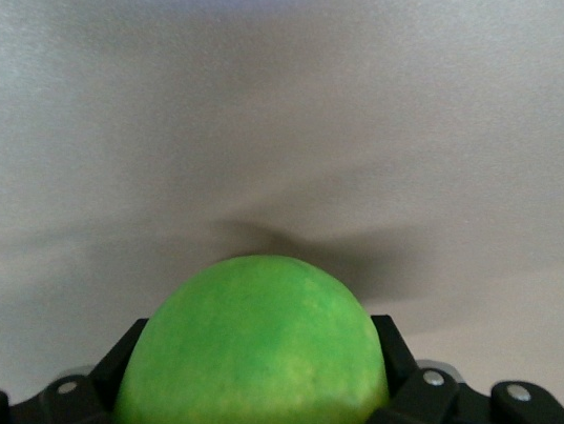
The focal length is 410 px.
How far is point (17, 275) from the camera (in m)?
0.17
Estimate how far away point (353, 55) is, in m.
0.13
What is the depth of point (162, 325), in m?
0.12
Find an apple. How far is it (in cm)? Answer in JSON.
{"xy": [262, 342], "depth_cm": 10.3}
